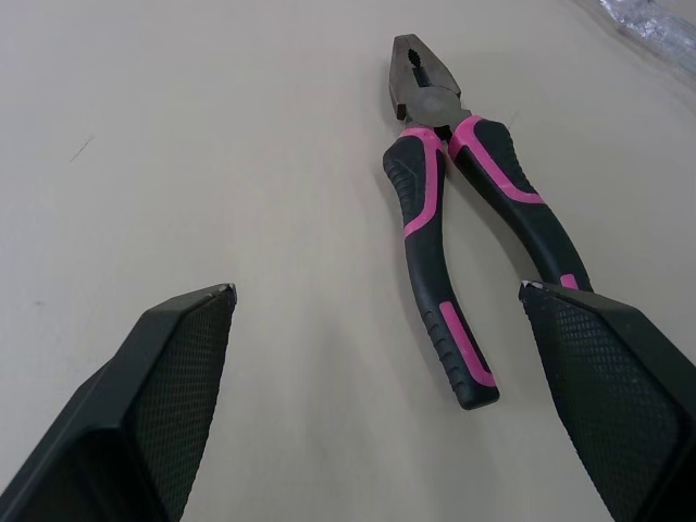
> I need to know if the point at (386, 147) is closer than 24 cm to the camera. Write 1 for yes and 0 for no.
1
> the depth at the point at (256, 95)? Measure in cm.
19 cm
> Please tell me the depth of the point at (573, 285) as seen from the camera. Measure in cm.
13 cm
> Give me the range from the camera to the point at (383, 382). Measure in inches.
5 in
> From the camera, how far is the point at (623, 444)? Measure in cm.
7 cm
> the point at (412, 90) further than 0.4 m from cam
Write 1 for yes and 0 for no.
0
